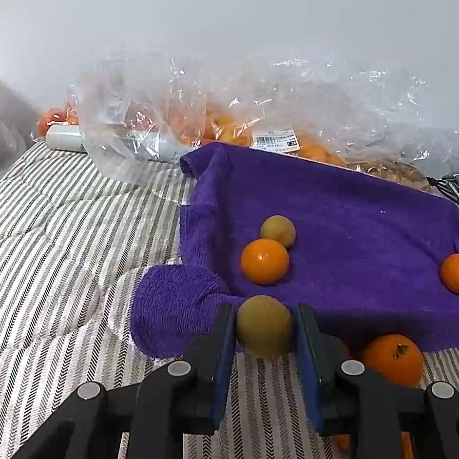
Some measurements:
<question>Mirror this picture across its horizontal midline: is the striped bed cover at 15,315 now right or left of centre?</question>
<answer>left</answer>
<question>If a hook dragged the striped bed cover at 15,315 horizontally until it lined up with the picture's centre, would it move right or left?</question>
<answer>right</answer>
